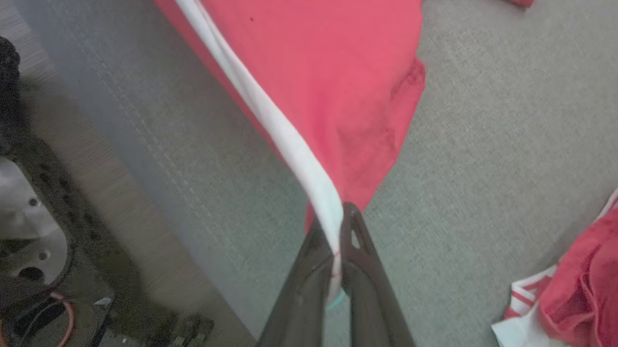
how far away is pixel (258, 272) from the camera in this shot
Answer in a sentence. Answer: Pixel (258, 272) sits 18.4 centimeters from the camera.
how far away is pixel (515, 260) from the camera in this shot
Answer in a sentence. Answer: Pixel (515, 260) sits 18.9 centimeters from the camera.
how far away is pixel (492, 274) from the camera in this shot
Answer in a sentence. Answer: Pixel (492, 274) sits 18.6 centimeters from the camera.
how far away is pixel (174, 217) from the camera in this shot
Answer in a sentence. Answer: Pixel (174, 217) sits 19.0 centimeters from the camera.
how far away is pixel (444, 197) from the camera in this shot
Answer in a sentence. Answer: Pixel (444, 197) sits 18.9 centimeters from the camera.
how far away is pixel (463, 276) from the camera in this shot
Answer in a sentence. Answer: Pixel (463, 276) sits 18.4 centimeters from the camera.
